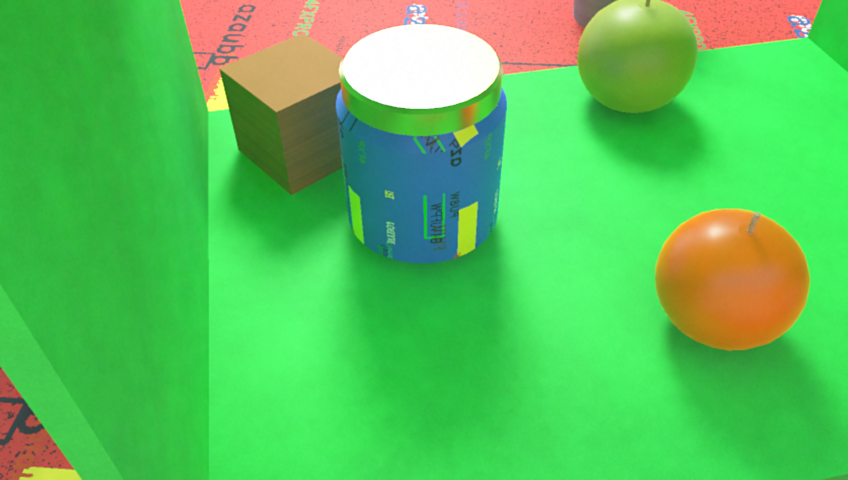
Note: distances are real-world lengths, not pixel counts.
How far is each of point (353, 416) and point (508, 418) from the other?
6.6 cm

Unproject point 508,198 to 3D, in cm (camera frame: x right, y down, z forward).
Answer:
(4.8, -2.3, 40.8)

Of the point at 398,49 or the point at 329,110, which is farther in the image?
the point at 329,110

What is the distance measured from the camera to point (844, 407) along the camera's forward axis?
31.2 cm

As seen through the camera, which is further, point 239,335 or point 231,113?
point 231,113

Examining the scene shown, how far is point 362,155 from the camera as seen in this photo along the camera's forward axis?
1.082ft

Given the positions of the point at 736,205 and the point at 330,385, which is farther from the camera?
the point at 736,205

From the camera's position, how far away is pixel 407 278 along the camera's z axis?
1.201ft

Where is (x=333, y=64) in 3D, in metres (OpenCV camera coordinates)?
(-0.050, -0.097, 0.403)

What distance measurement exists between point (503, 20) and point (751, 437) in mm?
377

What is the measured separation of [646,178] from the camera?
1.377ft

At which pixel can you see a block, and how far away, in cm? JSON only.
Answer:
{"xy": [287, 110], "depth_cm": 37.6}

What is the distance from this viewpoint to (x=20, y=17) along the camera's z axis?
0.162 meters

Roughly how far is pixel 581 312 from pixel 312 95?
0.177 m

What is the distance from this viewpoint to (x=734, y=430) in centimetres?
30.4

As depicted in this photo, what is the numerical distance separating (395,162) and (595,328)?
0.402 ft

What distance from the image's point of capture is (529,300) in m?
0.355

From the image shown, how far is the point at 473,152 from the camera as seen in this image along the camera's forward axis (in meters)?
0.325
